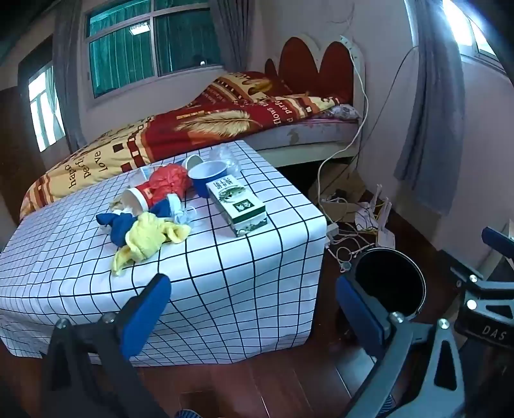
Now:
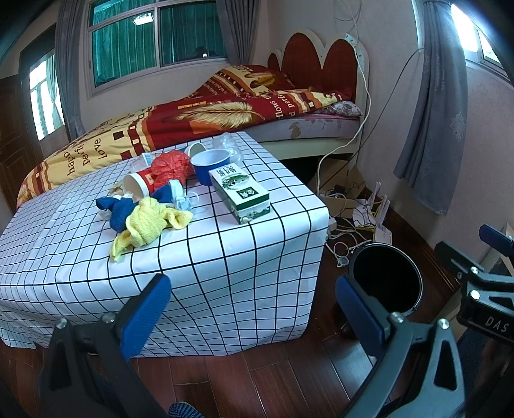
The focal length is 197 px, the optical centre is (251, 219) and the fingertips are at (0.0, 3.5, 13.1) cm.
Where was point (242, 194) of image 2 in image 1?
[238, 207]
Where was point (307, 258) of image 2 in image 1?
[307, 267]
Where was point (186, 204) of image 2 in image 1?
[184, 218]
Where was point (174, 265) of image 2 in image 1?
[173, 278]
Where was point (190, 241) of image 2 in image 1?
[188, 255]
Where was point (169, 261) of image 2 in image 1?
[169, 275]
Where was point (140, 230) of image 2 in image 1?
[139, 245]
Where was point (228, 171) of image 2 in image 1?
[224, 184]
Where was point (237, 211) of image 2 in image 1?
[233, 224]
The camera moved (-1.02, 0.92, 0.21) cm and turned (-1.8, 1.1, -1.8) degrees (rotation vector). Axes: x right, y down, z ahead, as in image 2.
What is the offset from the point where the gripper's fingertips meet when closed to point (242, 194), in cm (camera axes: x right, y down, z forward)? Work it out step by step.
In image 1: (238, 207)
Lens distortion: small
Without the rotation = (238, 207) rotated by (1.8, -1.1, 1.8) degrees = (235, 200)
Shift in x = 235 - 242 = -7 px, too small to triangulate
Estimated depth ≈ 28.0 cm
Right of the camera = (x - centre x) · depth / focal length = (242 - 251) · 28.0 / 197 = -1.3 cm
Down from the camera = (y - centre y) · depth / focal length = (194 - 219) · 28.0 / 197 = -3.6 cm
Offset = (right, down, depth) - fingertips = (-1.3, -3.6, 28.0) - (0.0, 3.5, 13.1) = (-1.3, -7.1, 14.9) cm
Between the fingers? no
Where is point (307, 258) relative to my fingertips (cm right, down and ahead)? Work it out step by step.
In image 1: (307, 267)
Lens distortion: small
Without the rotation = (307, 267) rotated by (1.8, -1.1, 1.8) degrees = (301, 262)
Shift in x = 301 - 307 = -6 px, too small to triangulate
Estimated depth ≈ 33.8 cm
Right of the camera ≈ 10.2 cm
Down from the camera ≈ 7.0 cm
Offset = (right, down, depth) - fingertips = (10.2, 7.0, 33.8) - (0.0, 3.5, 13.1) = (10.2, 3.5, 20.7) cm
Between the fingers? no
